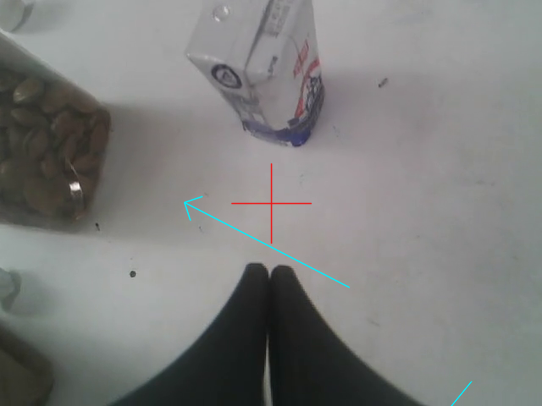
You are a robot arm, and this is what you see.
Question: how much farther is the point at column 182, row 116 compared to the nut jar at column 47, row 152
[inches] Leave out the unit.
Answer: 1.6

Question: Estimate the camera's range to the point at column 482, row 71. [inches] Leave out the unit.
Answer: 9.8

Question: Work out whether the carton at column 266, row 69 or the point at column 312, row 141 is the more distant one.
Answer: point at column 312, row 141

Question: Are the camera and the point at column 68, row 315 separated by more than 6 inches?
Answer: yes

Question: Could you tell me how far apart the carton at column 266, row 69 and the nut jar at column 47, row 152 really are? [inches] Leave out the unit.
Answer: 6.0

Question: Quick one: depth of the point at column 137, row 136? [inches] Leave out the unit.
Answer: 11.4

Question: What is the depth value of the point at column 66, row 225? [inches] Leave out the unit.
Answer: 10.6

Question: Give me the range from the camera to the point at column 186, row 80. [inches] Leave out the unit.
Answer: 11.5

